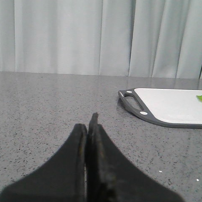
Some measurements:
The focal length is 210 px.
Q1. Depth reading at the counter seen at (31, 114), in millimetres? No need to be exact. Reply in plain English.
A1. The distance from the camera to the counter seen at (31, 114) is 416 millimeters.

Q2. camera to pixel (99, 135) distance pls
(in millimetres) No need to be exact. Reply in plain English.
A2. The depth of pixel (99, 135) is 107 millimeters.

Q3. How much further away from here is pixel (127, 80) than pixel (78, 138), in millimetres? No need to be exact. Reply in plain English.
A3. From the viewpoint, pixel (127, 80) is farther than pixel (78, 138) by approximately 639 millimeters.

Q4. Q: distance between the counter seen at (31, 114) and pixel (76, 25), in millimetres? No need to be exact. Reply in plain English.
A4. As the crow flies, the counter seen at (31, 114) to pixel (76, 25) is 436 millimeters.

